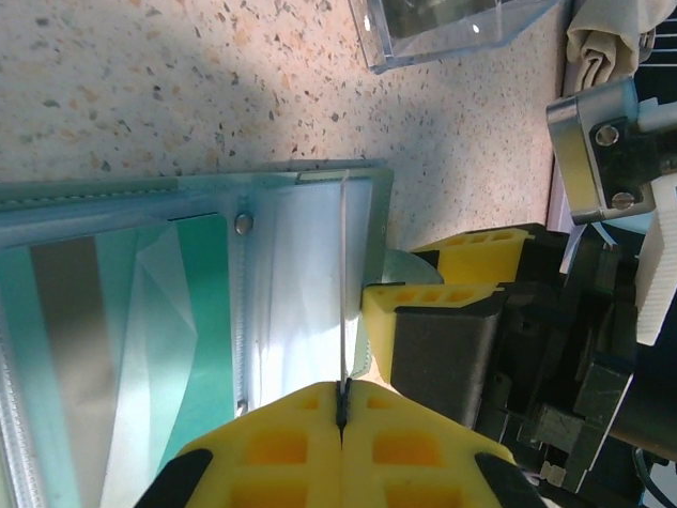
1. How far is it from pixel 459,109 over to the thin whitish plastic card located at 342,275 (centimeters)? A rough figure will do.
roughly 12 centimeters
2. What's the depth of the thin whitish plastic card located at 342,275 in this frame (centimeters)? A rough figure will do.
The depth is 18 centimeters.
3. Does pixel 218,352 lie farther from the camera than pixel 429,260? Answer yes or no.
No.
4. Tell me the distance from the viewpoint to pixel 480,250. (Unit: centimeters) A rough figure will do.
The depth is 20 centimeters.
